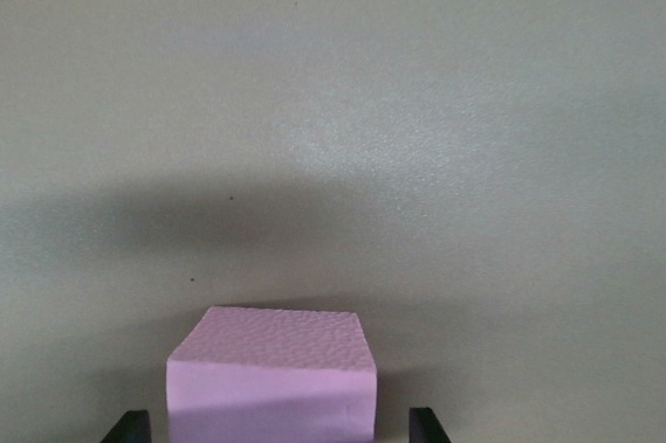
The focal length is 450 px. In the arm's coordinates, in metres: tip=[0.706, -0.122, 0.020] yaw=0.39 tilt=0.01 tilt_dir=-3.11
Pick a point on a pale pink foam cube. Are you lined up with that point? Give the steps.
Pale pink foam cube: at (273, 419)
Spot straight below the gripper: (280, 415)
Error right in the picture ≈ 0.001 m
Error up in the picture ≈ 0.017 m
Picture right, in the arm's axes = (cos(yaw), sin(yaw)) = (cos(0.39), sin(0.39)) = (0.925, 0.380)
Picture up, in the arm's axes = (-sin(yaw), cos(yaw)) = (-0.380, 0.925)
Move = error right × picture right + error up × picture up = 0.001 × (0.925, 0.380) + 0.017 × (-0.380, 0.925) = (-0.006, 0.016) m
Target = tip + move = (0.706, -0.122) + (-0.006, 0.016) = (0.700, -0.106) m
Length of the move = √((-0.006)² + 0.016²) = 0.017 m
Lined up (within 0.02 m)? 0.017 < 0.02, so yes
